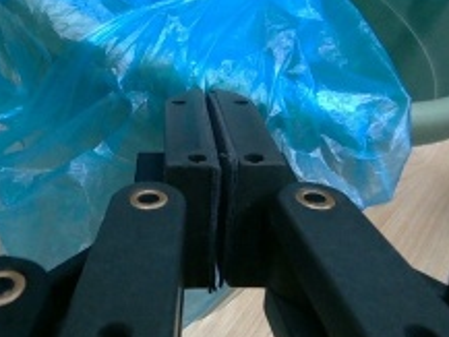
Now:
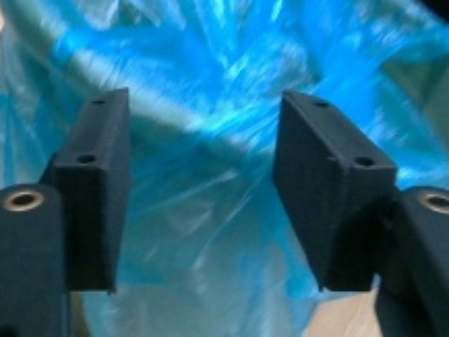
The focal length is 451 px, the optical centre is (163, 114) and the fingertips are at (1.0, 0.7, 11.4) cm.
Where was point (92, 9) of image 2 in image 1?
out of view
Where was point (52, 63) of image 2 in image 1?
out of view
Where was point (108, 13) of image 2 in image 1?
out of view
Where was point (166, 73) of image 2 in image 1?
out of view
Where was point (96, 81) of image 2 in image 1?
[29, 8]
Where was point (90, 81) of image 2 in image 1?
[25, 9]
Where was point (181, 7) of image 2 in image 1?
out of view
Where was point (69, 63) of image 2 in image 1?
out of view
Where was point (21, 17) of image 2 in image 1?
out of view
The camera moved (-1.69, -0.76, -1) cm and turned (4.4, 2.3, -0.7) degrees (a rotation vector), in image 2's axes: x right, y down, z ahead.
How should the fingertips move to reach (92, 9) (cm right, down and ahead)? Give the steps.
Same point in image 1: out of view, so can't triangulate
Estimated depth ≈ 18.9 cm
Right of the camera = (x − centre x) × depth ÷ focal length = (92 − 163) × 18.9 ÷ 451 = -3.0 cm
Down from the camera = (y − centre y) × depth ÷ focal length = (9 − 114) × 18.9 ÷ 451 = -4.4 cm
From the fingertips = (right, down, depth) − fingertips = (-3.0, -4.4, 18.9) − (1.0, 0.7, 11.4) = (-4.0, -5.1, 7.5) cm
Would closing now pinch that exact spot? no
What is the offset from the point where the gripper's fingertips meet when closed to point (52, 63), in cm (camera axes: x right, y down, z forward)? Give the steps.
Same point in image 1: out of view, so can't triangulate
Estimated depth ≈ 12.6 cm
Right of the camera = (x − centre x) × depth ÷ focal length = (52 − 163) × 12.6 ÷ 451 = -3.1 cm
Down from the camera = (y − centre y) × depth ÷ focal length = (63 − 114) × 12.6 ÷ 451 = -1.4 cm
From the fingertips = (right, down, depth) − fingertips = (-3.1, -1.4, 12.6) − (1.0, 0.7, 11.4) = (-4.1, -2.1, 1.2) cm
Would closing now pinch that exact spot? no
